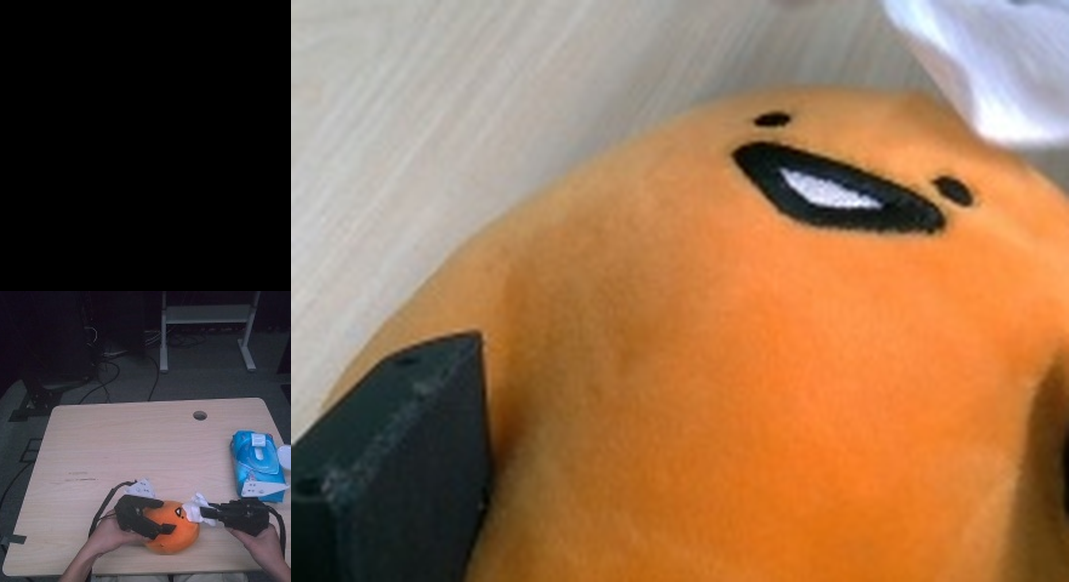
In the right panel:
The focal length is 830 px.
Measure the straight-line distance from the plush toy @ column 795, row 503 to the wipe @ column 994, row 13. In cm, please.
Around 8.5 centimetres.
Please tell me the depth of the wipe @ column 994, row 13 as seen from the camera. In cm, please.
Around 13.3 centimetres.
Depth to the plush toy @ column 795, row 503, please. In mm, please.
Around 100 millimetres.
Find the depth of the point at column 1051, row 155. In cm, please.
Around 27.7 centimetres.
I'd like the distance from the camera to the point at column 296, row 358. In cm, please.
Around 17.6 centimetres.
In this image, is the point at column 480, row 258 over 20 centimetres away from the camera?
No.
